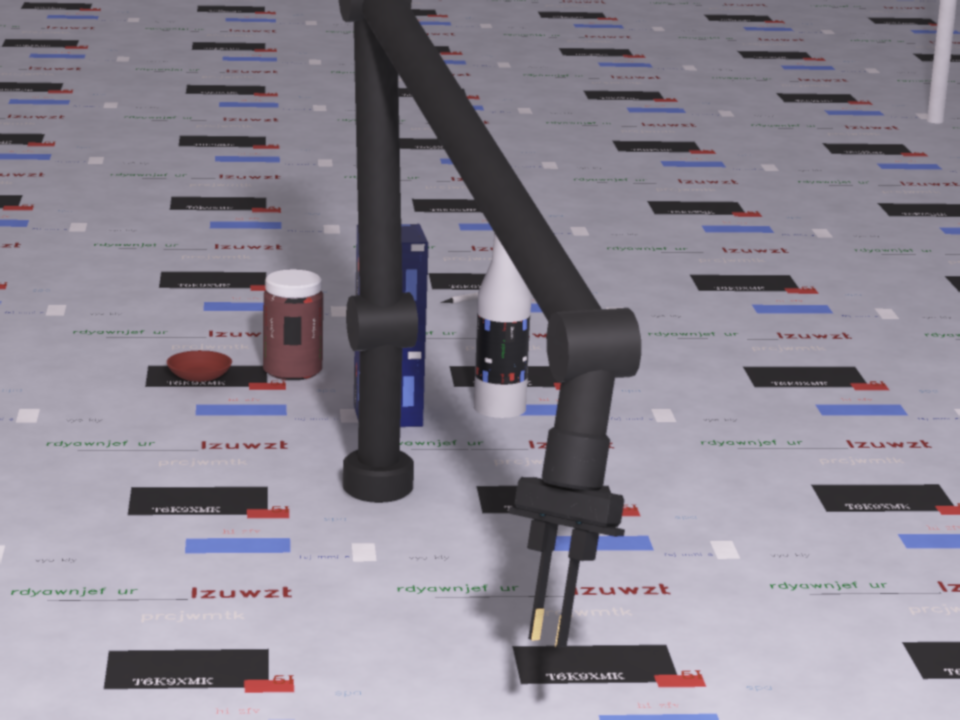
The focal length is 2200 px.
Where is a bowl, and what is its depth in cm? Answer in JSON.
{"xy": [199, 365], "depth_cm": 260.4}
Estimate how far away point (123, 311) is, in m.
2.789
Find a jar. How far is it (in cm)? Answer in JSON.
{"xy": [293, 325], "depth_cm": 255.2}
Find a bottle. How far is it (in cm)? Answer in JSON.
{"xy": [502, 339], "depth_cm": 246.4}
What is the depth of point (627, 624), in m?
2.028
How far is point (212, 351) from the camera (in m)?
2.611
